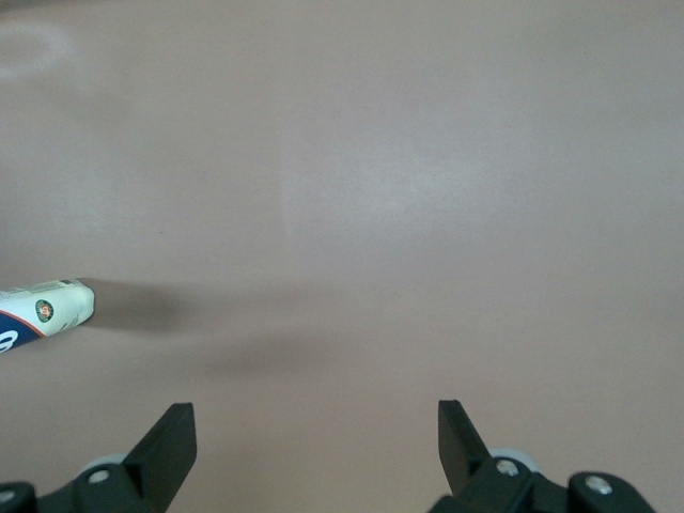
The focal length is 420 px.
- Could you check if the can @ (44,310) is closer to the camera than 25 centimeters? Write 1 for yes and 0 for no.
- 0
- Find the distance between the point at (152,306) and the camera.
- 64.0 centimeters
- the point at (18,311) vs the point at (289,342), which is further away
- The point at (289,342)
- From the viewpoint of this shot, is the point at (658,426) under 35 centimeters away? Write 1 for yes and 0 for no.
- 0
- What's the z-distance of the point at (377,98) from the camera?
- 61.9 centimeters
